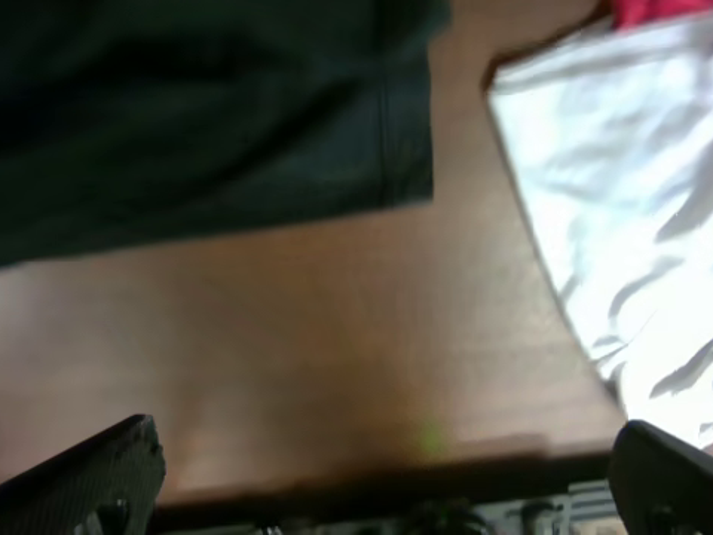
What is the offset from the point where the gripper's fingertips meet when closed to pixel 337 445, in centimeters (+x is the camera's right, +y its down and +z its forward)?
(-1.9, 9.6, 26.2)

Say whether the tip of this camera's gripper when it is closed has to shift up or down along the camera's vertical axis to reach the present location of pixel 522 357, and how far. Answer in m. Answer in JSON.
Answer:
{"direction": "down", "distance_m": 0.024}

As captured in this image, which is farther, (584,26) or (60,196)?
(60,196)

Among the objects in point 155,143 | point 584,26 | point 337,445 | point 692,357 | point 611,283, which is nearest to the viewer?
point 584,26

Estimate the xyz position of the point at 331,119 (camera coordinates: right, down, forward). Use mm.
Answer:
(-11, -69, 226)

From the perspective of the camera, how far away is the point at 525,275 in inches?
10.78

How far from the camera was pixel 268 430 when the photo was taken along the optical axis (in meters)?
0.35

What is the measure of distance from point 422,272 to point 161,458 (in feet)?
0.63

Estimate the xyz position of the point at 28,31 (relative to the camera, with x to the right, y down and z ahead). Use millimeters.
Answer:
(-136, -98, 207)

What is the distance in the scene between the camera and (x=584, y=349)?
29.1cm

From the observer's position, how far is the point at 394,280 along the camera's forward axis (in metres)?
0.28

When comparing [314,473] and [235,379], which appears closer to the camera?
[235,379]

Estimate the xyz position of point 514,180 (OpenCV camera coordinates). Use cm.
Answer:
(8.1, -4.4, 24.0)

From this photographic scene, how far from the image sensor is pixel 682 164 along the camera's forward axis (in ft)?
0.68

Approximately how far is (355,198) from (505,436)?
0.734ft

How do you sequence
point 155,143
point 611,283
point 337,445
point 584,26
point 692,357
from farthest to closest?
point 337,445 > point 692,357 > point 611,283 > point 155,143 > point 584,26

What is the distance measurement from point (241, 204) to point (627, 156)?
0.19m

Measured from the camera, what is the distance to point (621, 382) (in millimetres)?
294

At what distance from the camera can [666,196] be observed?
0.22 meters

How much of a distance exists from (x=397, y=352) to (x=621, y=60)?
0.655 feet

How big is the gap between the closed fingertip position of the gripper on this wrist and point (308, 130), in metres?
0.17

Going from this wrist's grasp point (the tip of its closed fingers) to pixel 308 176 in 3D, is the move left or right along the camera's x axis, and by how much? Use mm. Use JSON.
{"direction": "left", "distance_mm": 29}

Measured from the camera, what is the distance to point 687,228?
0.22m

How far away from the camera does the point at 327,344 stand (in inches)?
11.90

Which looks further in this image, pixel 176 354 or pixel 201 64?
pixel 176 354

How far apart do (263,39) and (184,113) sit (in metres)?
0.05
